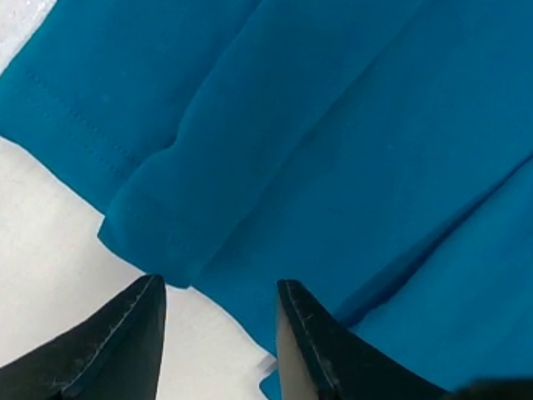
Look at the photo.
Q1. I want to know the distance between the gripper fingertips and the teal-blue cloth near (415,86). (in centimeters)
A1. 9.6 cm

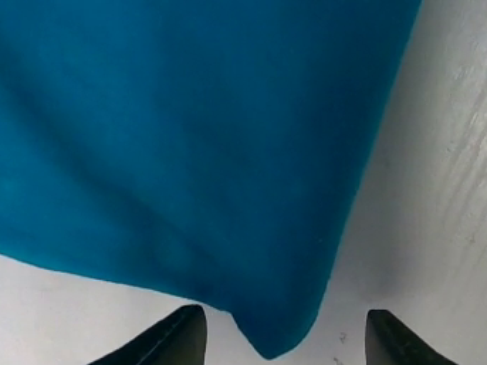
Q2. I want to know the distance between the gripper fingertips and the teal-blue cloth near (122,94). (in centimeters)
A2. 7.0 cm

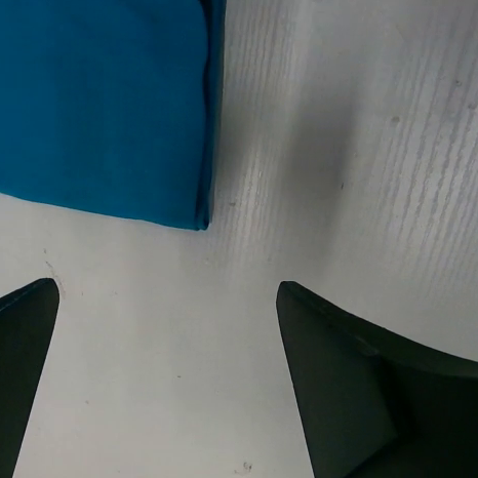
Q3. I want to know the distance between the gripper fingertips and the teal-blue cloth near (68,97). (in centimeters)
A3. 12.7 cm

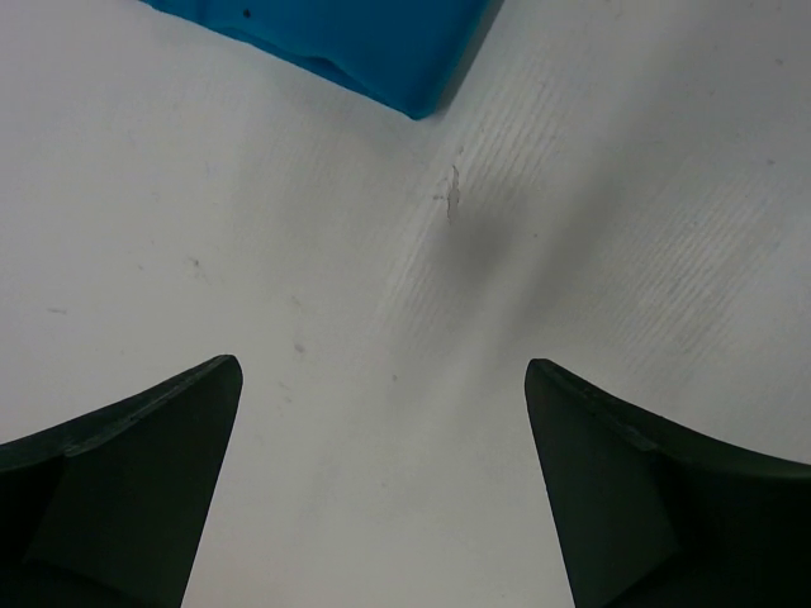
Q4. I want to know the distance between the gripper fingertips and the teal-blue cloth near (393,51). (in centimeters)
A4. 16.0 cm

